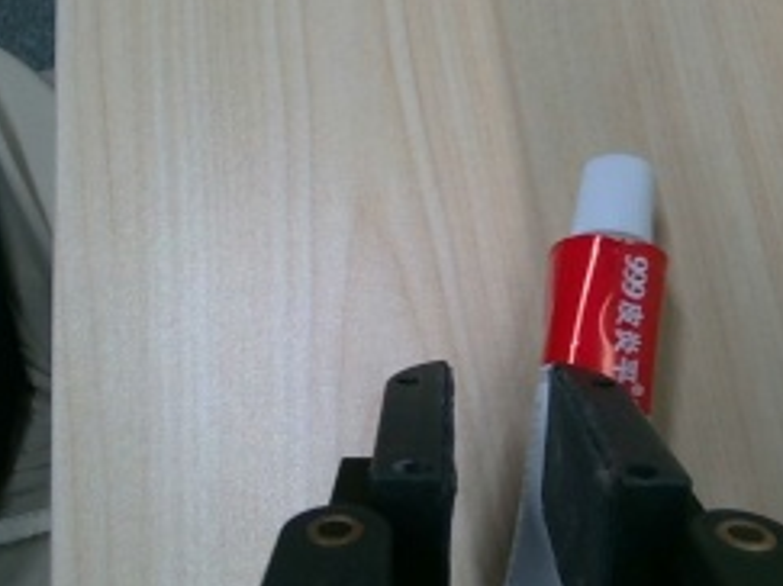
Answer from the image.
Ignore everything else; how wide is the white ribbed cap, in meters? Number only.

0.013

